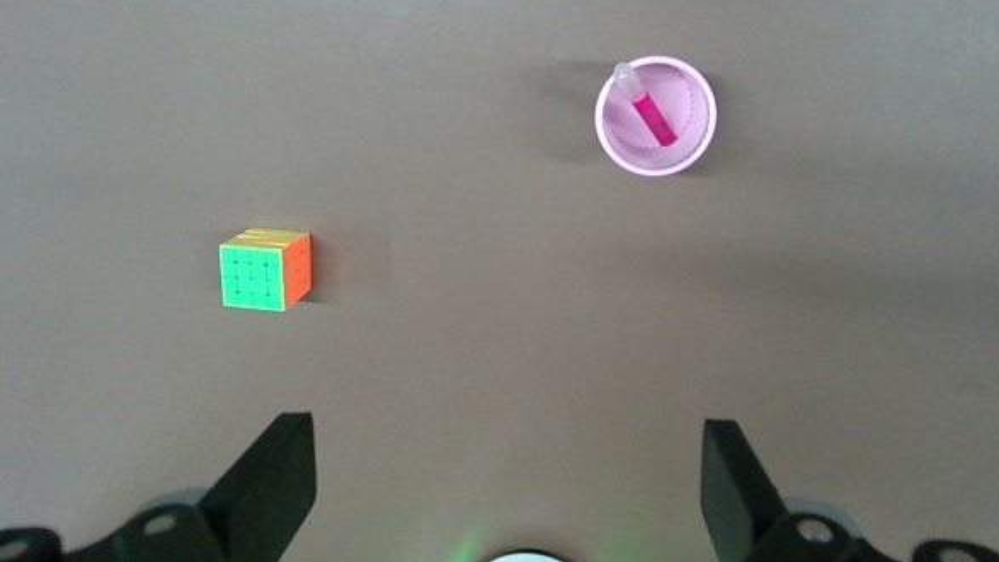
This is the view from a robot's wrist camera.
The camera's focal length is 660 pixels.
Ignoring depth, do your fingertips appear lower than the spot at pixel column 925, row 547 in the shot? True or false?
False.
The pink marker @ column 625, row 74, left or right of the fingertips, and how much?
Best guess: 6cm to the right.
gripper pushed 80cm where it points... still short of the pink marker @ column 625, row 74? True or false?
false
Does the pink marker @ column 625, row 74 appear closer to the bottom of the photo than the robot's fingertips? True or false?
False.
